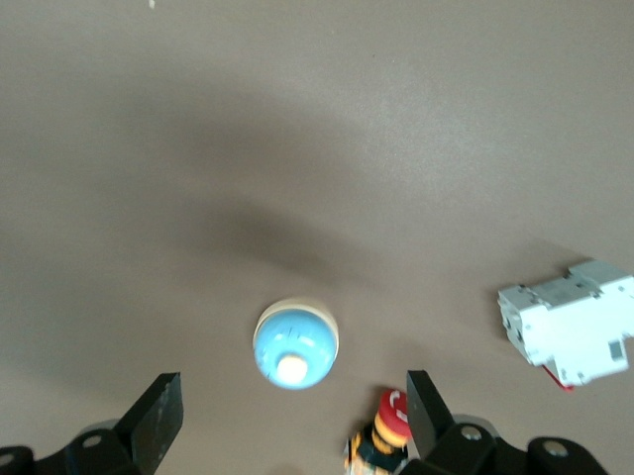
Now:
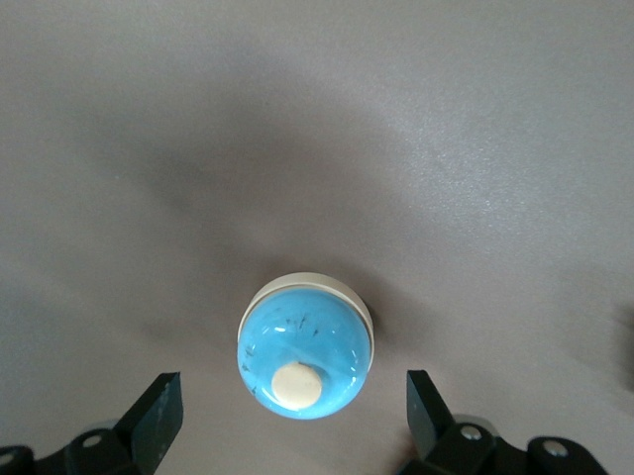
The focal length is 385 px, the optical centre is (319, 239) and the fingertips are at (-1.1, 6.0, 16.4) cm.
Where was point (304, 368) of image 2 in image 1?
[296, 360]
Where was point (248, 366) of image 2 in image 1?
[261, 362]
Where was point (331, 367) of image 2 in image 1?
[311, 356]
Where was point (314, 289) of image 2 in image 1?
[298, 310]
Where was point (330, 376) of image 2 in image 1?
[311, 362]
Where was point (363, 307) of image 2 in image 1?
[330, 316]
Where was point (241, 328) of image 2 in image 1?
[255, 337]
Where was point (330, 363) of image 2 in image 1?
[310, 354]
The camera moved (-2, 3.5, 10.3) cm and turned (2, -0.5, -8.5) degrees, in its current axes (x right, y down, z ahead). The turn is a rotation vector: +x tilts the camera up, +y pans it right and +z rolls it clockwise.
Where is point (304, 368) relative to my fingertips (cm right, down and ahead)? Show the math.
In image 1: (296, 360)
Lens distortion: small, but the point shifts too little to triangulate reliably
Depth ≈ 14.6 cm
Right of the camera = (x - centre x) × depth / focal length = (304 - 319) × 14.6 / 385 = -0.6 cm
Down from the camera = (y - centre y) × depth / focal length = (368 - 239) × 14.6 / 385 = 4.9 cm
From the fingertips = (right, down, depth) - fingertips = (-0.6, 4.9, 14.6) - (-1.1, 6.0, 16.4) = (0.5, -1.1, -1.8) cm
Is that point where the fingertips would close? maybe
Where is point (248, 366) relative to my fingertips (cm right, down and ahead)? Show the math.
In image 1: (261, 362)
Lens distortion: small
With the camera's turn undone = (261, 362) rotated by (-2, 0.5, 8.5) degrees = (245, 367)
Disparity in x = 245 - 248 = -3 px, too small to triangulate
Depth ≈ 15.6 cm
Right of the camera = (x - centre x) × depth / focal length = (248 - 319) × 15.6 / 385 = -2.9 cm
Down from the camera = (y - centre y) × depth / focal length = (366 - 239) × 15.6 / 385 = 5.1 cm
From the fingertips = (right, down, depth) - fingertips = (-2.9, 5.1, 15.6) - (-1.1, 6.0, 16.4) = (-1.8, -0.9, -0.8) cm
Is that point where the fingertips would close? yes
